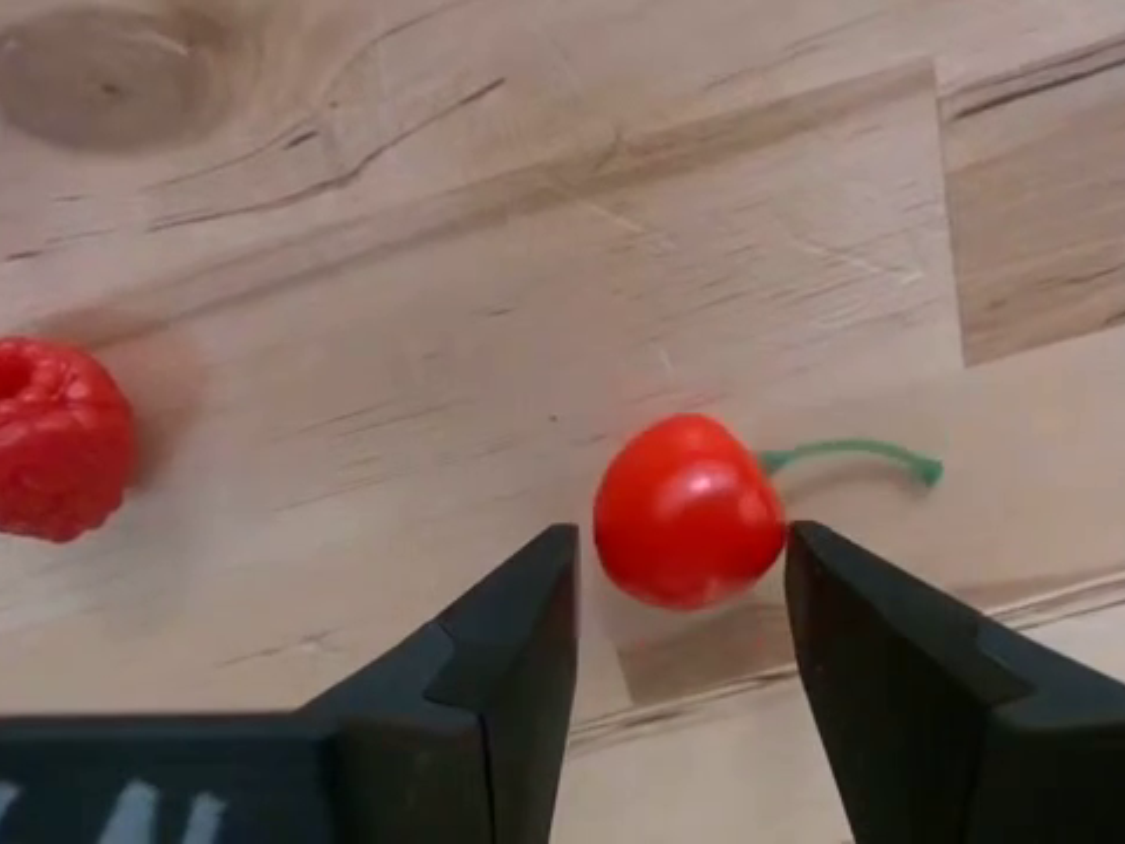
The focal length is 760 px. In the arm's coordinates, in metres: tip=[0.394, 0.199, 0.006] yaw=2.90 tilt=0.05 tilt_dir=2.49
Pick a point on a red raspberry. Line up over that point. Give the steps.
Red raspberry: pixel (12, 439)
Going straight down, the gripper lands at: (696, 554)
Error right in the image ≈ -0.081 m
Error up in the image ≈ 0.024 m
Image right, in the arm's axes = (cos(yaw), sin(yaw)) = (cos(2.90), sin(2.90)) = (-0.971, 0.239)
Image up, in the arm's axes = (-sin(yaw), cos(yaw)) = (-0.239, -0.971)
Move = error right · image right + error up · image up = -0.081 · (-0.971, 0.239) + 0.024 · (-0.239, -0.971) = (0.073, -0.043) m
New position = tip + move = (0.394, 0.199) + (0.073, -0.043) = (0.467, 0.156) m
Length of the move = √(0.073² + (-0.043)²) = 0.085 m
Lined up already (within 0.02 m)? 0.085 ≥ 0.02, so no
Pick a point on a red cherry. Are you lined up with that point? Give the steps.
Red cherry: pixel (687, 509)
Going straight down, the gripper lands at: (696, 554)
Error right in the image ≈ -0.001 m
Error up in the image ≈ 0.009 m
Image right, in the arm's axes = (cos(yaw), sin(yaw)) = (cos(2.90), sin(2.90)) = (-0.971, 0.239)
Image up, in the arm's axes = (-sin(yaw), cos(yaw)) = (-0.239, -0.971)
Move = error right · image right + error up · image up = -0.001 · (-0.971, 0.239) + 0.009 · (-0.239, -0.971) = (-0.001, -0.009) m
New position = tip + move = (0.394, 0.199) + (-0.001, -0.009) = (0.393, 0.190) m
Length of the move = √((-0.001)² + (-0.009)²) = 0.009 m
Lined up (within 0.02 m)? 0.009 < 0.02, so yes
